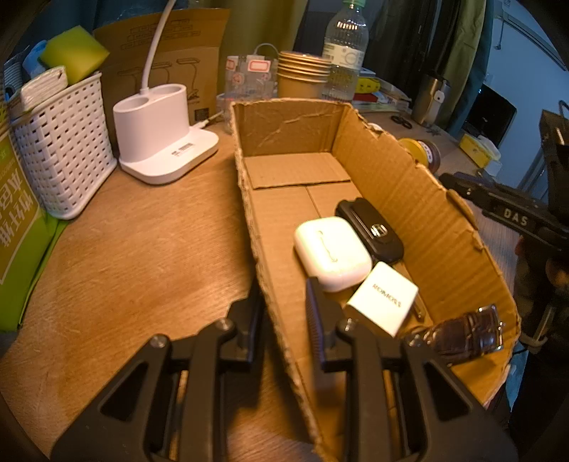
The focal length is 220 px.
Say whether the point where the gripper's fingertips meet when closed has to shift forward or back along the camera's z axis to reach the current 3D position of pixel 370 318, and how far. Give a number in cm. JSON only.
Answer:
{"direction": "back", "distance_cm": 2.8}

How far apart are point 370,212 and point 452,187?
9.5cm

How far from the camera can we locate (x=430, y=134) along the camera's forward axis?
16.97 inches

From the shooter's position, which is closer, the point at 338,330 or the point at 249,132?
the point at 338,330

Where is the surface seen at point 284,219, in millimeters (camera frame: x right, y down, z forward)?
(1, -8, 173)

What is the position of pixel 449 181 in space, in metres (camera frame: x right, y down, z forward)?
(0.159, -0.046, 0.161)

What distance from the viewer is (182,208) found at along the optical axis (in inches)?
6.53

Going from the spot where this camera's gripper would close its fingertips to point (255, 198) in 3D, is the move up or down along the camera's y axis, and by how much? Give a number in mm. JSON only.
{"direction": "up", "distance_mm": 61}

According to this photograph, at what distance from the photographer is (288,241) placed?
0.523ft

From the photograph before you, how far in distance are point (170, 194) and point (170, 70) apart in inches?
6.48

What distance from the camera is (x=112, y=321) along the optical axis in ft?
0.320

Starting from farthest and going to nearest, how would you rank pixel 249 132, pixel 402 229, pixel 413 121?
pixel 413 121 → pixel 249 132 → pixel 402 229

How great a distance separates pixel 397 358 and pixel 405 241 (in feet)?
0.370

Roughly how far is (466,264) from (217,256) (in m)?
0.168

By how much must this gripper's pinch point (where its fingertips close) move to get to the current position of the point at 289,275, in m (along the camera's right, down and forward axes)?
(0.004, -0.004, 0.011)

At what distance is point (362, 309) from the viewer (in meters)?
0.106

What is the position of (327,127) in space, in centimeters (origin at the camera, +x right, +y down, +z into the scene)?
(4.9, -11.2, 21.8)

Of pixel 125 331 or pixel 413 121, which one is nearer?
pixel 125 331

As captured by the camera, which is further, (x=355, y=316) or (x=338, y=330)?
(x=355, y=316)

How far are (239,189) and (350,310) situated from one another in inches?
5.31

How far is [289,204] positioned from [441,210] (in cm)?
12.1

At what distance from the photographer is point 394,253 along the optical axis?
14.1cm

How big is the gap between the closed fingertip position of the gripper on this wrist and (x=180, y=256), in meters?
0.073

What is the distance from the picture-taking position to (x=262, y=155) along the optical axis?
0.225m

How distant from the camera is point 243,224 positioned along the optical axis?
0.164 meters

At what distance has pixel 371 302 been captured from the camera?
109mm

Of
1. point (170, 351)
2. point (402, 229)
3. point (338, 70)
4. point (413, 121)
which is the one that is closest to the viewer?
point (170, 351)
